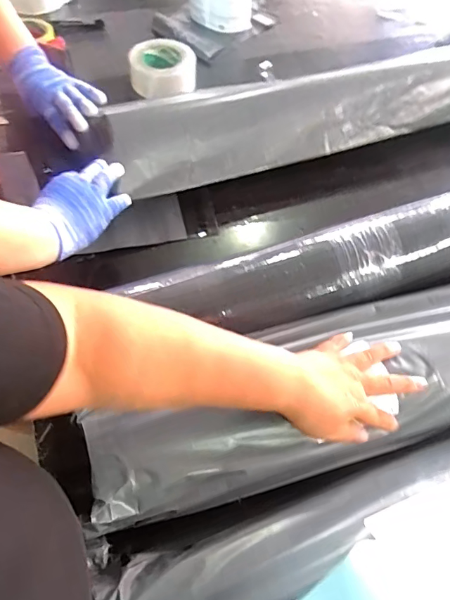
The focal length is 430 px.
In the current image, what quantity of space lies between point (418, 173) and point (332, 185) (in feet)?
0.520

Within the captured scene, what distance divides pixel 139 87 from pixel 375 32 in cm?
59.1

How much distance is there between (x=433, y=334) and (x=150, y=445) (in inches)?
13.86

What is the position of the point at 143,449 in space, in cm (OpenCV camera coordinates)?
(-8.1, 15.1, 40.0)

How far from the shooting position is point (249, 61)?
3.432 ft

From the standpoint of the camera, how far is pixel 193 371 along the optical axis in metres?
0.339

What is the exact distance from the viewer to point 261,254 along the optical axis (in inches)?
22.29

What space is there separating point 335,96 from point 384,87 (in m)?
0.088

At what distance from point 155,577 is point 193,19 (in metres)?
1.128

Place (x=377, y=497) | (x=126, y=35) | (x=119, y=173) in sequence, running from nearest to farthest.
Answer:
1. (x=377, y=497)
2. (x=119, y=173)
3. (x=126, y=35)

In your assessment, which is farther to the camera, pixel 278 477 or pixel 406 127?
pixel 406 127

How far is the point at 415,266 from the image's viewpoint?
1.989ft

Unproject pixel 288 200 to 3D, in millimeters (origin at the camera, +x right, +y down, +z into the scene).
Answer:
(107, -158, 777)

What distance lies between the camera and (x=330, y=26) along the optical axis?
3.676 ft

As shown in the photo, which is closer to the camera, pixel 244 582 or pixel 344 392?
pixel 244 582

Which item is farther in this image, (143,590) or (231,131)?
(231,131)

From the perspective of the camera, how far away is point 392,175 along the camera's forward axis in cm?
82.2

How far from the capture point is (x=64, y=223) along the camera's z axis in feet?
1.824

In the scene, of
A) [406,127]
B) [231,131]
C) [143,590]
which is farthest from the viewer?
[406,127]

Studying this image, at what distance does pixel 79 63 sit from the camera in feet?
3.385

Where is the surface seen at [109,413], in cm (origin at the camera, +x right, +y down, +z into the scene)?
(-12.0, 12.1, 42.6)

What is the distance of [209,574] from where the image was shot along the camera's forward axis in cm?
33.6

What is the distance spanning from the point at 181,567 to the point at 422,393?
31.8 cm
